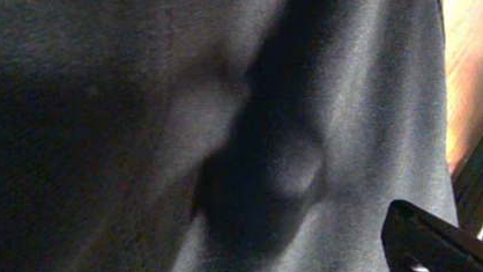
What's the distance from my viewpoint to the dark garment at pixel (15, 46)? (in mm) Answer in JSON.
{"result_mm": 80}

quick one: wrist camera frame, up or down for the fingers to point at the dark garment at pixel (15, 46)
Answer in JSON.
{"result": "up"}

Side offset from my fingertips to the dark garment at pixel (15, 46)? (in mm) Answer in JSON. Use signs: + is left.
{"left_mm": 37}

